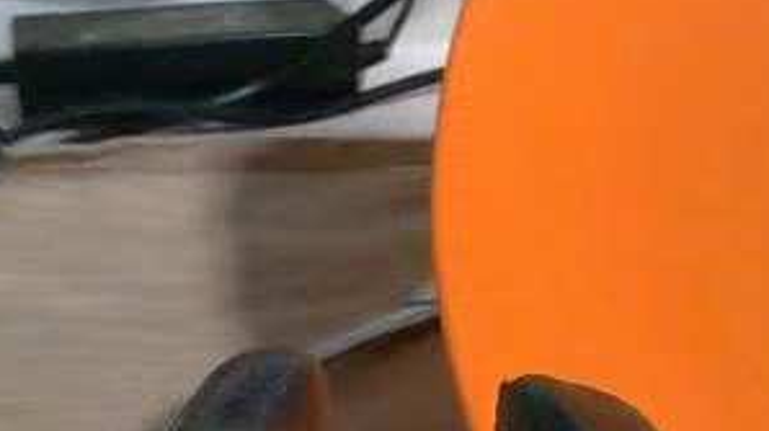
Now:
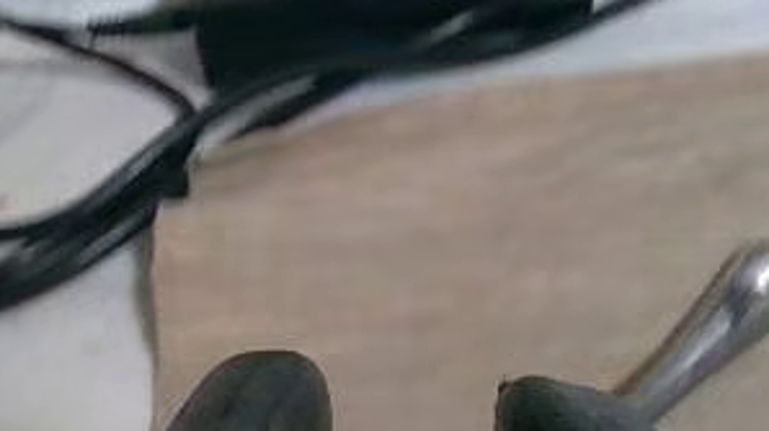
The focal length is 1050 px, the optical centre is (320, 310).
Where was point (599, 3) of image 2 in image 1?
[366, 91]
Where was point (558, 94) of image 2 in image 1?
[319, 144]
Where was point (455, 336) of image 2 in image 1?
[206, 293]
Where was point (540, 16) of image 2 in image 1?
[316, 94]
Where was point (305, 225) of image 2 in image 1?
[90, 215]
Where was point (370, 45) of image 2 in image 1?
[167, 102]
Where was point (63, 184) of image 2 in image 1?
out of view
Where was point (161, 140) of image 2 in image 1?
out of view
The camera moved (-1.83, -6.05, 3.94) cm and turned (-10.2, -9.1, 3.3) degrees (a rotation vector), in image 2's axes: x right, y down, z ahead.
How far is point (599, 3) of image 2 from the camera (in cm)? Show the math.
Same point in image 1: (366, 91)
Lens distortion: small
With the camera's turn undone = (366, 91) rotated by (10.2, 9.1, -3.3) degrees = (524, -128)
Parallax in y = -128 - 3 = -131 px
Pixels from centre = -128 - 310 = -438 px
Depth = (focal length × move down - pixels from centre × move ahead) / parallax = (1050 × (-6.05) - (-438) × 3.94) / (-131) = (-6352.5 - (-1725.72)) / (-131) = -4626.78 / (-131) = 35.3 cm
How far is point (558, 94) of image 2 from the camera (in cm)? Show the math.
Same point in image 1: (319, 144)
Lens distortion: small
With the camera's turn undone = (319, 144) rotated by (10.2, 9.1, -3.3) degrees = (476, -64)
Parallax in y = -64 - 94 = -158 px
Pixels from centre = -64 - 310 = -374 px
Depth = (focal length × move down - pixels from centre × move ahead) / parallax = (1050 × (-6.05) - (-374) × 3.94) / (-158) = (-6352.5 - (-1473.56)) / (-158) = -4878.94 / (-158) = 30.9 cm
